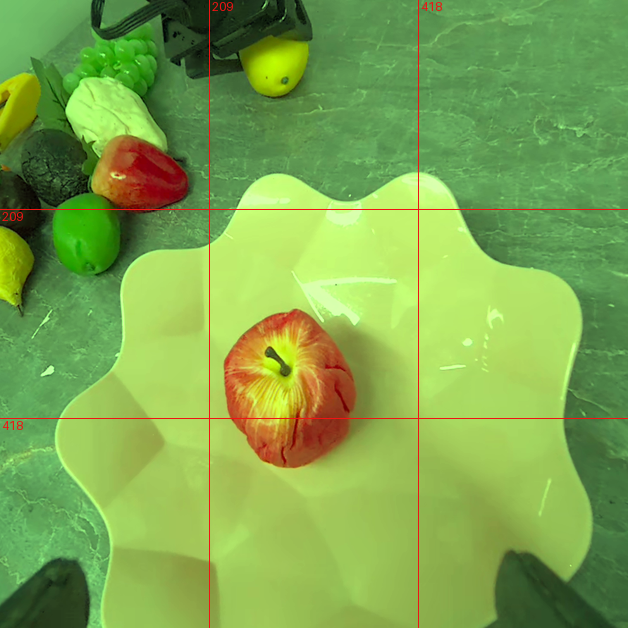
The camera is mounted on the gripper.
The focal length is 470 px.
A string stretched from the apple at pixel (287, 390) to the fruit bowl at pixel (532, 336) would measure 4.6 inches.
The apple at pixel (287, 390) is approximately 2.4 inches in width.
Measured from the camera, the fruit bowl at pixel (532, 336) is 8.7 inches away.
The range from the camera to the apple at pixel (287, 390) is 8.6 inches.
